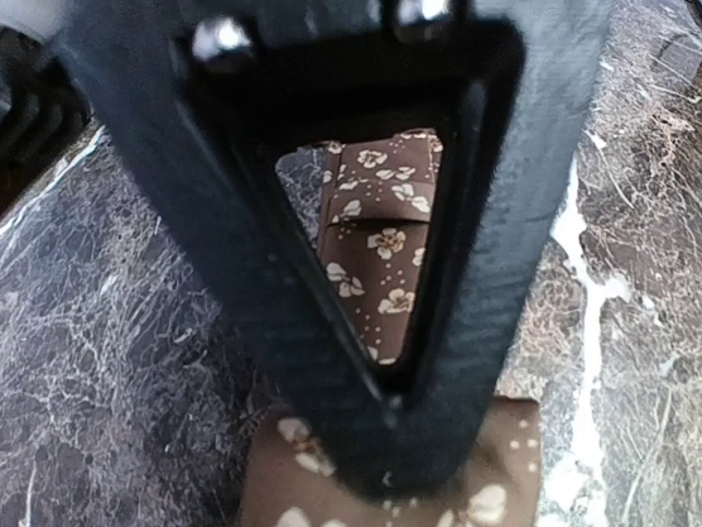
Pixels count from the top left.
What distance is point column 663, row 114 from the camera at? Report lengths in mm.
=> 174 millimetres
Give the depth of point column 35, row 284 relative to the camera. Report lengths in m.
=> 0.142 metres
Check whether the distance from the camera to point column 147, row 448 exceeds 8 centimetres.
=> yes
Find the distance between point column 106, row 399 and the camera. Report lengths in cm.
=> 11.6 centimetres
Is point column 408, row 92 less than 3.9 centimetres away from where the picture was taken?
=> no
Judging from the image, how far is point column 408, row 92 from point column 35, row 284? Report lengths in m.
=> 0.162 metres
